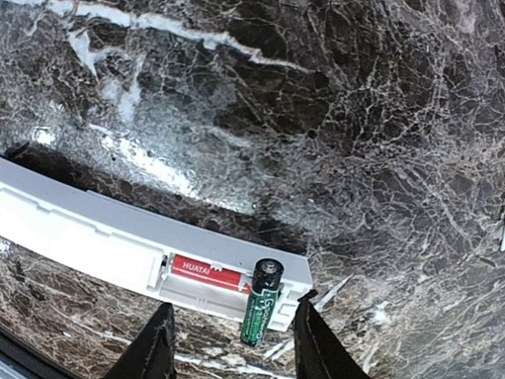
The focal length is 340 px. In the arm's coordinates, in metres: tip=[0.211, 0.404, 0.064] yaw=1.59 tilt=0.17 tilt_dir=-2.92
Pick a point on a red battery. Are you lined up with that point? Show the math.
Red battery: pixel (197, 270)
Where the gripper would land: (237, 259)
Gap right in the image: about -0.015 m
Gap up in the image: about -0.004 m
Image right, in the arm's axes = (cos(yaw), sin(yaw)) = (cos(1.59), sin(1.59)) = (-0.019, 1.000)
Image up, in the arm's axes = (-sin(yaw), cos(yaw)) = (-1.000, -0.019)
Move = gap right * image right + gap up * image up = -0.015 * (-0.019, 1.000) + (-0.004) * (-1.000, -0.019) = (0.004, -0.015) m
Goal = tip + move = (0.211, 0.404) + (0.004, -0.015) = (0.215, 0.389) m
Length of the move = sqrt(0.004^2 + (-0.015)^2) = 0.016 m
Lined up (within 0.02 m)? 0.016 < 0.02, so yes
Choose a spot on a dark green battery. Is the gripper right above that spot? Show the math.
Dark green battery: pixel (269, 270)
Where the gripper would land: (237, 259)
Gap right in the image: about 0.012 m
Gap up in the image: about 0.002 m
Image right, in the arm's axes = (cos(yaw), sin(yaw)) = (cos(1.59), sin(1.59)) = (-0.019, 1.000)
Image up, in the arm's axes = (-sin(yaw), cos(yaw)) = (-1.000, -0.019)
Move = gap right * image right + gap up * image up = 0.012 * (-0.019, 1.000) + 0.002 * (-1.000, -0.019) = (-0.002, 0.012) m
Goal = tip + move = (0.211, 0.404) + (-0.002, 0.012) = (0.209, 0.416) m
Length of the move = sqrt((-0.002)^2 + 0.012^2) = 0.012 m
Lined up (within 0.02 m)? 0.012 < 0.02, so yes
